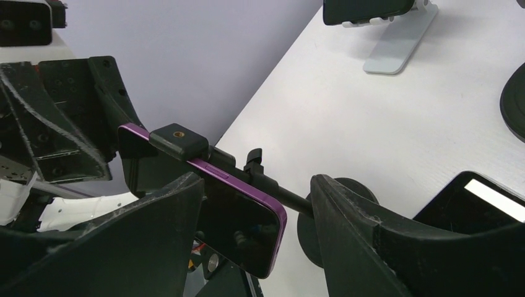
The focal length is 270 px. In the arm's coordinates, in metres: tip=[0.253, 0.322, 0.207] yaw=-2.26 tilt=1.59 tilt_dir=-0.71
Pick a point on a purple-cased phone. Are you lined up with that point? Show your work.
Purple-cased phone: pixel (257, 195)
Going straight down, the gripper lands at: (410, 262)
Gap right in the image ≈ -0.010 m
Gap up in the image ≈ 0.000 m
Image right, in the arm's axes = (cos(yaw), sin(yaw)) = (cos(-2.26), sin(-2.26)) = (-0.636, -0.772)
Image up, in the arm's axes = (-sin(yaw), cos(yaw)) = (0.772, -0.636)
Move = gap right × image right + gap up × image up = -0.010 × (-0.636, -0.772) + 0.000 × (0.772, -0.636) = (0.006, 0.008) m
Goal = tip + move = (0.253, 0.322) + (0.006, 0.008) = (0.259, 0.330) m
Distance to move = √(0.006² + 0.008²) = 0.010 m
Lined up (within 0.02 m)? 0.010 < 0.02, so yes
